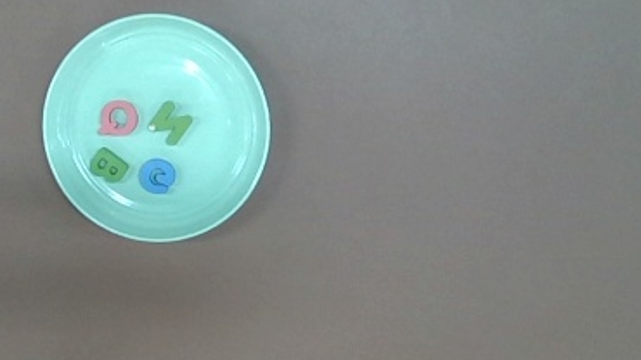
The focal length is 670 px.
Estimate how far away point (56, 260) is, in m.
0.634
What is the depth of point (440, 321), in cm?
63.2
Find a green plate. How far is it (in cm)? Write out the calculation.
Position in the image: (158, 128)
Endpoints: (156, 14), (156, 241)
Size in pixels = 241 - 14 = 227 px
True size ≈ 19.8 cm
Depth = focal length * true size / size in pixels = 670 * 19.8 / 227 = 58.4 cm
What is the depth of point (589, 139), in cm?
59.4
